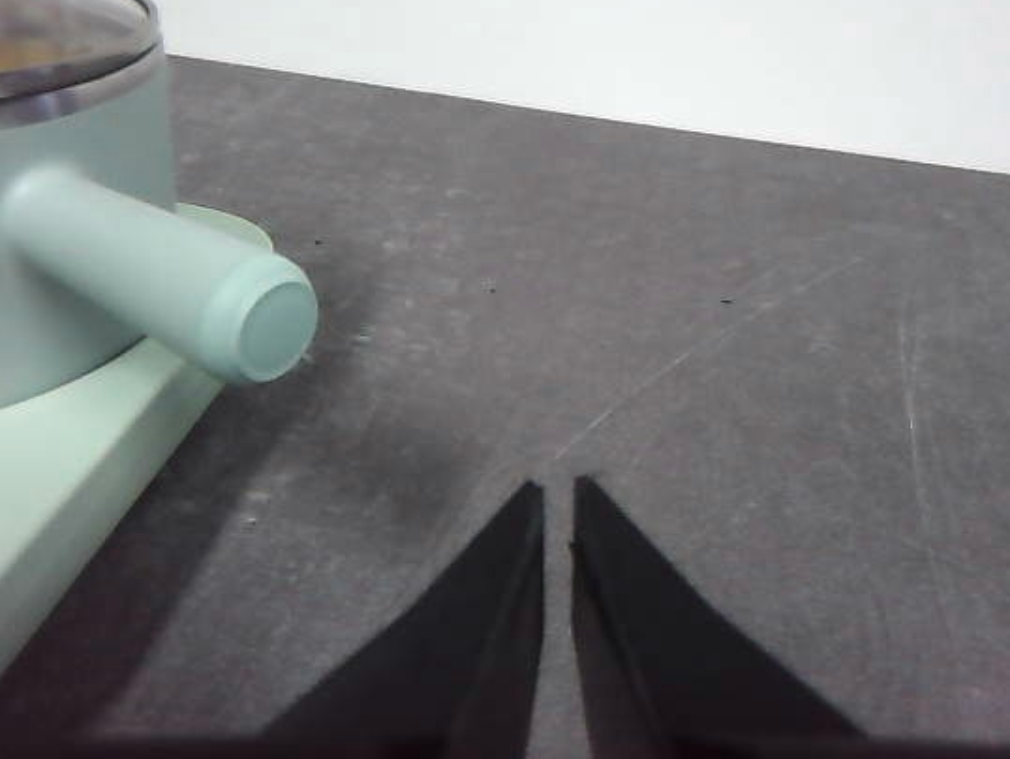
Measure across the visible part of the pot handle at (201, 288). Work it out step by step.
Real size ≈ 8.7 cm
Endpoints: (18, 180), (304, 349)
Size in the image = sqrt((304 - 18)^2 + (349 - 180)^2) = 332 px
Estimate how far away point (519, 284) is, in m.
0.452
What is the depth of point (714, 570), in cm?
29.5
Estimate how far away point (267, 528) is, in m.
0.287
